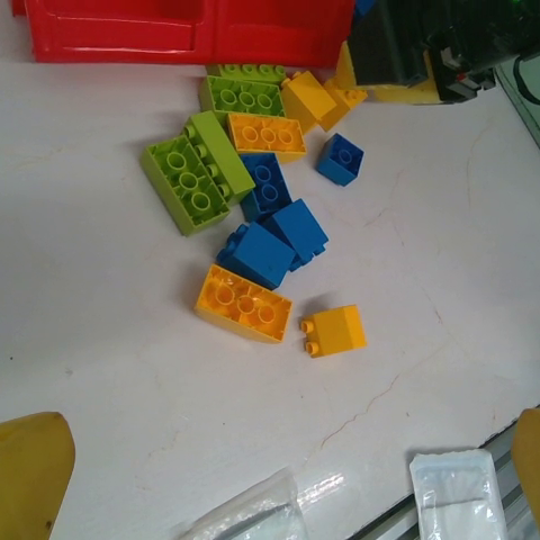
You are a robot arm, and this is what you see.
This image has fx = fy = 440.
Suppose the robot is aiming for the lime green brick at pixel (177,173) but is positioned above the blue brick at pixel (295,225) by mistake. To fix this, should it move left or right? Answer: left
In the camera image, the lime green brick at pixel (177,173) is present on which side of the blue brick at pixel (295,225): left or right? Answer: left
